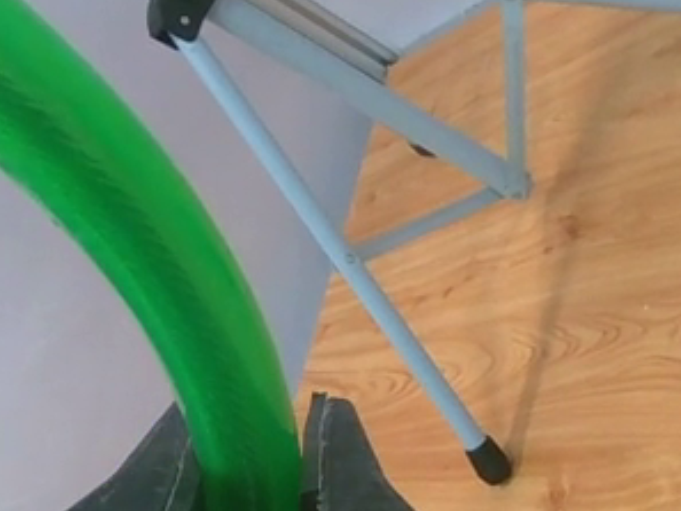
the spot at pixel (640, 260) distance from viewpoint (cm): 56
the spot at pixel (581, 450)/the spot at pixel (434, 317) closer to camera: spot at pixel (581, 450)
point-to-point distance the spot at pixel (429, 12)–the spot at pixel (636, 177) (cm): 36
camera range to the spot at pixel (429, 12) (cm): 90
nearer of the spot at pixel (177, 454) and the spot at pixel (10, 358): spot at pixel (177, 454)
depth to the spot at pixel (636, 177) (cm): 59
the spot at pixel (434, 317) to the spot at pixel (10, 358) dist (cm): 33
